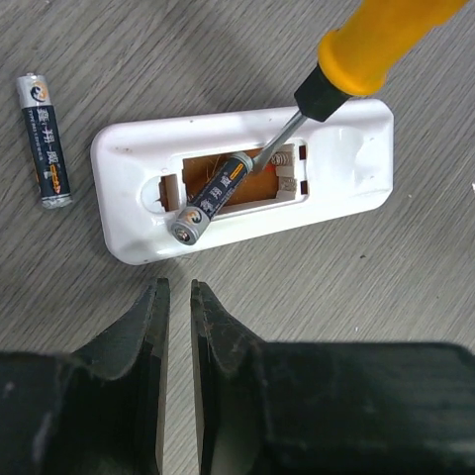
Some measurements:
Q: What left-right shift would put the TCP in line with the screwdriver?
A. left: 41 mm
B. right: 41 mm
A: B. right: 41 mm
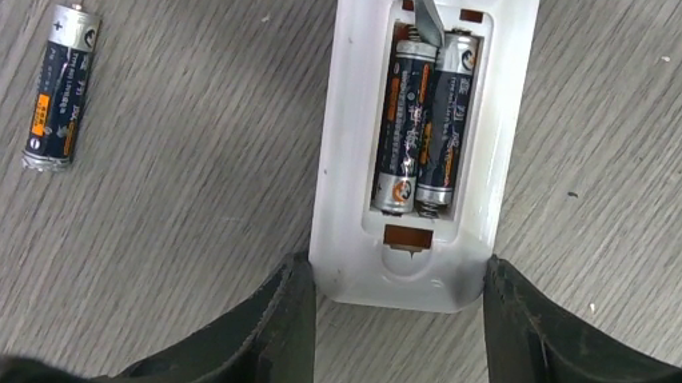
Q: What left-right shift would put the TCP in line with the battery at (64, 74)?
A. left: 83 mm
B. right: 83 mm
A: A. left: 83 mm
